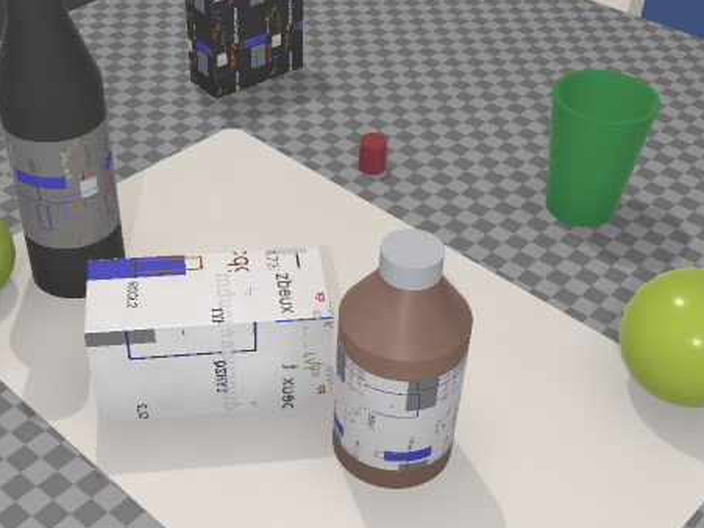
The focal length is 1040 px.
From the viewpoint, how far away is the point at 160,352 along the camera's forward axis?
54.1 centimetres

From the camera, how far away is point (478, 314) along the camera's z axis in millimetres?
653

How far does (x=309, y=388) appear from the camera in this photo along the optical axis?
57.5 centimetres

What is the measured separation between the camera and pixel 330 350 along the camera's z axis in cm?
55.9

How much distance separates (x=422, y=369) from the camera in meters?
0.488

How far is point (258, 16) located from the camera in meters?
0.828

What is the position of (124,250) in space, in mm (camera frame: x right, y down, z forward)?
(-147, -8, 666)

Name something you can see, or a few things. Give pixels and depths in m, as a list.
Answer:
- cup (595, 146): 0.681 m
- bottle (400, 366): 0.486 m

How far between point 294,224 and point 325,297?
0.172 meters

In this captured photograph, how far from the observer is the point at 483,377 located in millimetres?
611

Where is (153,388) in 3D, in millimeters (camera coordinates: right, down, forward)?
(-108, 67, 557)

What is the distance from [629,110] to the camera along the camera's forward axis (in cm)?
72.1
